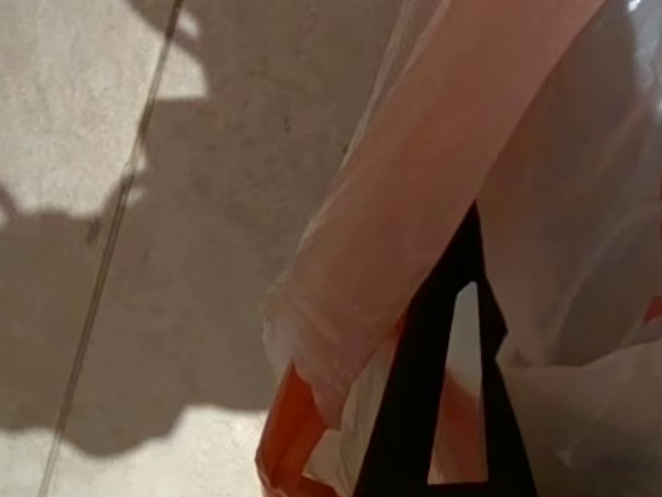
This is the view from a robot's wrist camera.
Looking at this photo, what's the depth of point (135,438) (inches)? That's 14.9in.
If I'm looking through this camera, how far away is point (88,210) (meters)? That's 0.365m.
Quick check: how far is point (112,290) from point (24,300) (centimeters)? Around 3.2cm, point to point.
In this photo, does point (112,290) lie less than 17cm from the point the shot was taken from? no
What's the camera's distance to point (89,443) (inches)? Estimated at 15.0in.
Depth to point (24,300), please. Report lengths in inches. Close to 14.6in.
